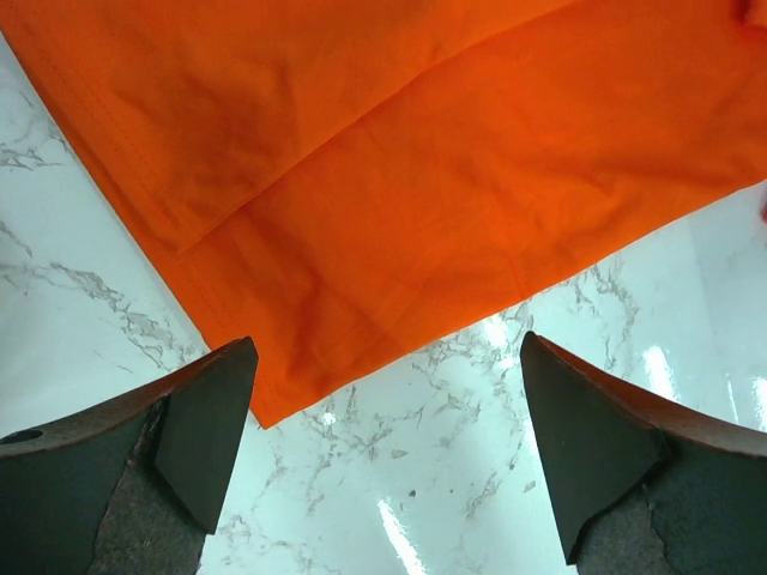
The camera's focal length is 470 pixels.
1. What is the projected distance from the fingertips to the bright orange-red cotton t-shirt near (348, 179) along the approach direction?
12 cm
2. Relative to my gripper, is the bright orange-red cotton t-shirt on the left or the right?
Left
